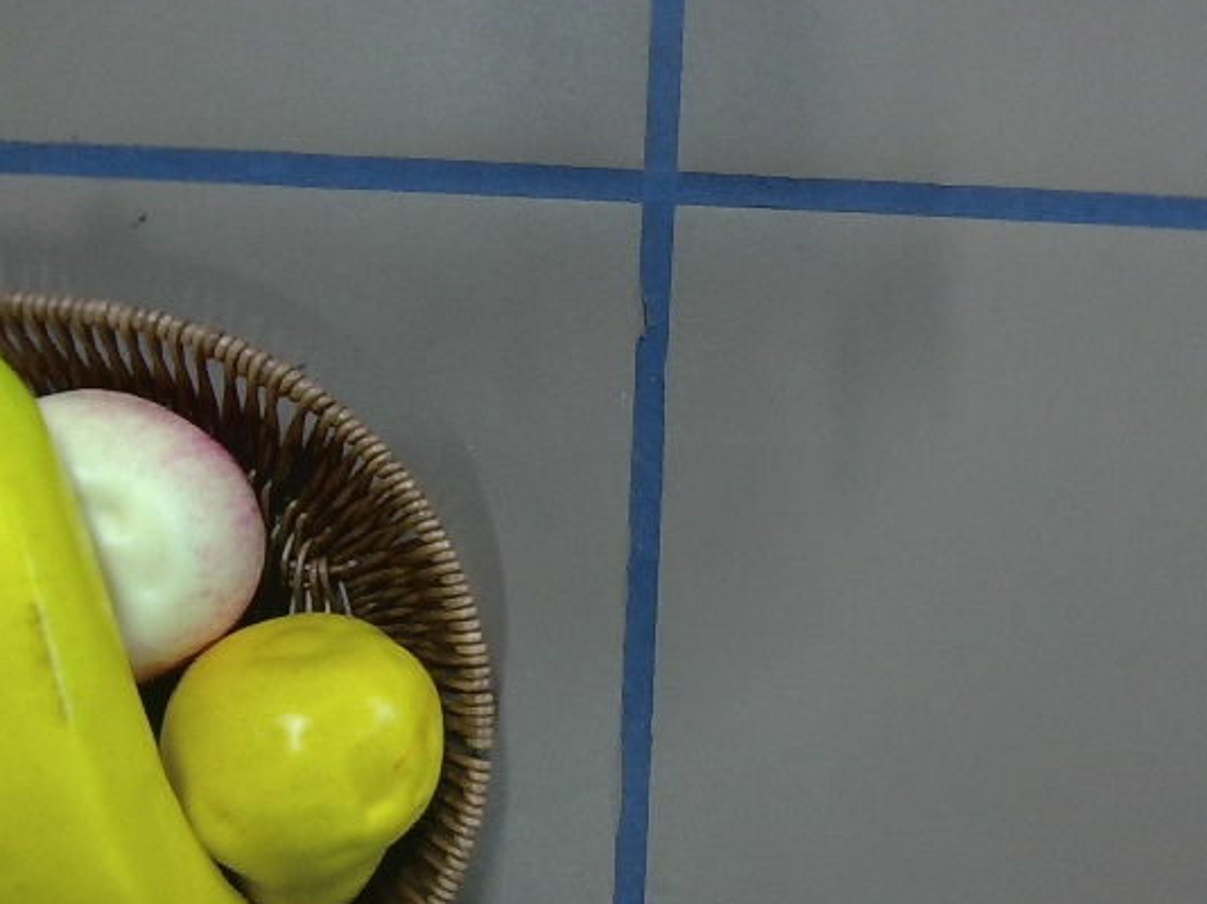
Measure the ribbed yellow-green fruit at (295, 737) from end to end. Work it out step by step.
Actual size ~ 6.7 cm
Opposite edges: (215, 646), (391, 846)
Size in the image = sqrt((391 - 215)**2 + (846 - 646)**2) = 266 px
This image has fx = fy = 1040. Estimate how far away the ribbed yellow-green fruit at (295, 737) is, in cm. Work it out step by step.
Depth = focal length * actual size / size in the image = 1040 * 6.7 / 266 = 26.2 cm
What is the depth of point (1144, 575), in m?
0.342
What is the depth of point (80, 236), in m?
0.320
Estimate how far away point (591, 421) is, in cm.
33.0
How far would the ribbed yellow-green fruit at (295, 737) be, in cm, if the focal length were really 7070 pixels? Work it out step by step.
Depth = focal length * actual size / size in the image = 7070 * 6.7 / 266 = 178.1 cm
